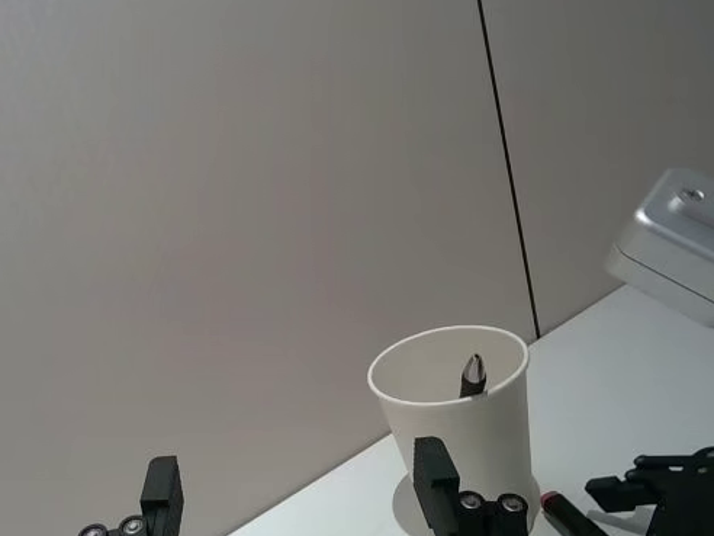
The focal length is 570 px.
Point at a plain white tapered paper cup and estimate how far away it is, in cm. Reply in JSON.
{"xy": [412, 378], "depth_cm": 36.3}
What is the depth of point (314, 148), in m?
0.411
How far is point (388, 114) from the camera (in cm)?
43.5
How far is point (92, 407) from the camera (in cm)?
36.5
